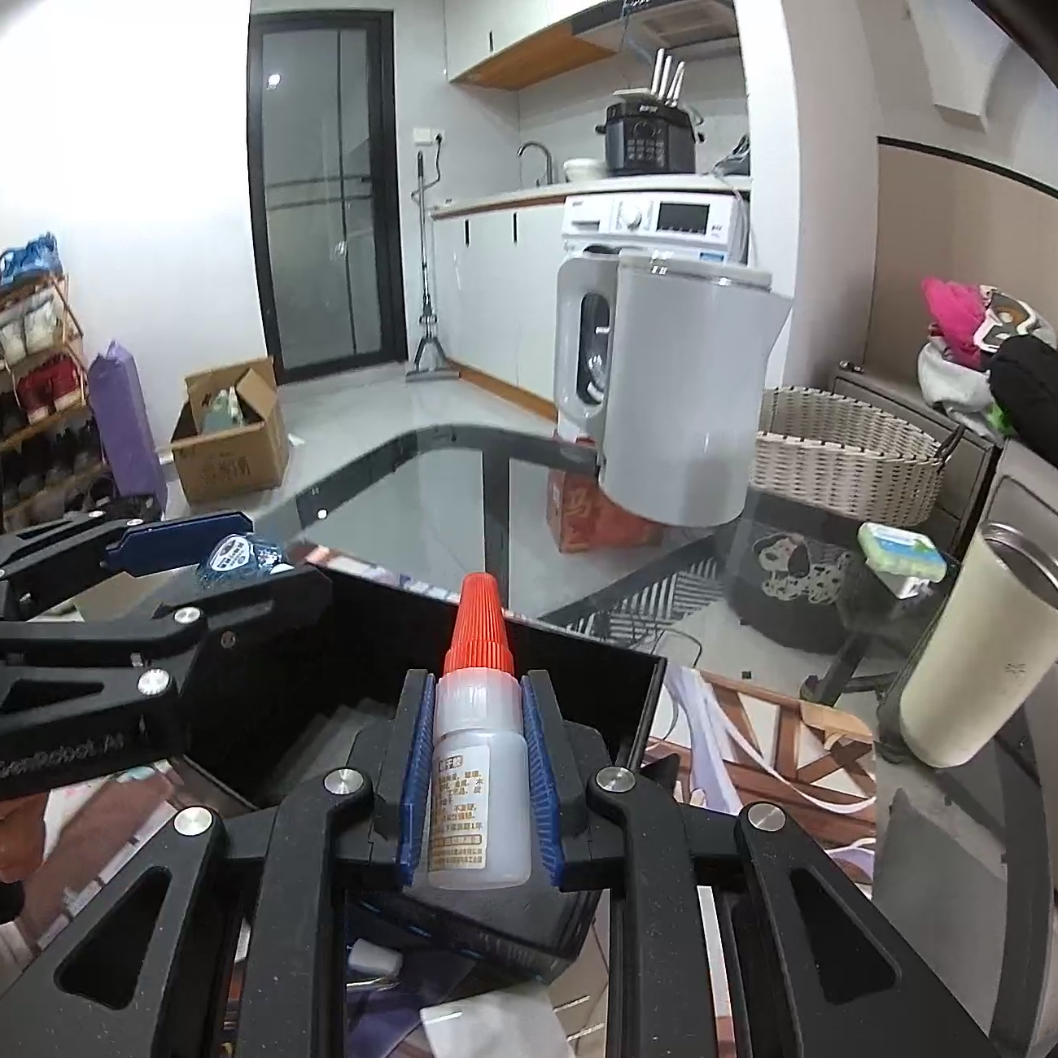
distance camera to the red cap: 5 inches
measured depth of the white glue bottle: 3 inches
